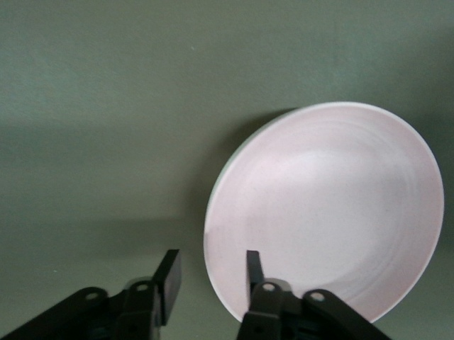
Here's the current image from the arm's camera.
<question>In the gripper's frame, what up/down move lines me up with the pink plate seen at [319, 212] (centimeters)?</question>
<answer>Go 2.2 centimeters up.</answer>
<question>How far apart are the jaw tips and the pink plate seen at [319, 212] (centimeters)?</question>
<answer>11.5 centimeters from the fingertips.</answer>
